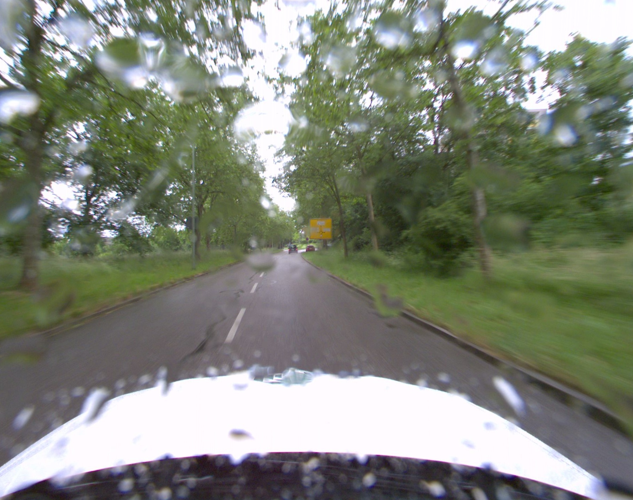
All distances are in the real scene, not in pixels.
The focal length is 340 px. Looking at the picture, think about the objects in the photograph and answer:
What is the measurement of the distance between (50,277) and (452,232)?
14.2m

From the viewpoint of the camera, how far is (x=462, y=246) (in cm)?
1250

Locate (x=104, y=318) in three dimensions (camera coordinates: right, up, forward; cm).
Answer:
(-507, -160, 765)

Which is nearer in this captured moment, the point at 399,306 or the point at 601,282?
the point at 601,282

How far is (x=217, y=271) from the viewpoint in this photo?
22044 mm

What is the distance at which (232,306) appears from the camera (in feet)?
28.6

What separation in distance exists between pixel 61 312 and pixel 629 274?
34.3 ft

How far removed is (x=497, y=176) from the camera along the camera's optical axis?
15.0m

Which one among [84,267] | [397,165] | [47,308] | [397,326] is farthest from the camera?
[397,165]

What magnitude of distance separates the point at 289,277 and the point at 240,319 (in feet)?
31.1

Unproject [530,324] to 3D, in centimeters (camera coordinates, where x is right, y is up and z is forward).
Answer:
(323, -112, 569)

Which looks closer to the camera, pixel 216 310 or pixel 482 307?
pixel 482 307

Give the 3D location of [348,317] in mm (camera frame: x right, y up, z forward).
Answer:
(640, -1430, 7516)

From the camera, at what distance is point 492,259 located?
9318mm

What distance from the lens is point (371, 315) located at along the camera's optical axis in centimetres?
796

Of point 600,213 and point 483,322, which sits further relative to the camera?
point 600,213

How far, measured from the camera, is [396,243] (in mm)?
22703

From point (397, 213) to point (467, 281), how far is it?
11721 millimetres

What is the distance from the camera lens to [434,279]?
1202 cm

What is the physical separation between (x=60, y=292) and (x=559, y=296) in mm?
12926

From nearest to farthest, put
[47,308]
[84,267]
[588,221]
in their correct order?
[47,308] → [588,221] → [84,267]

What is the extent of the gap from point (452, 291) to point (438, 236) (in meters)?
4.71

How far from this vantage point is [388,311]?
853 cm
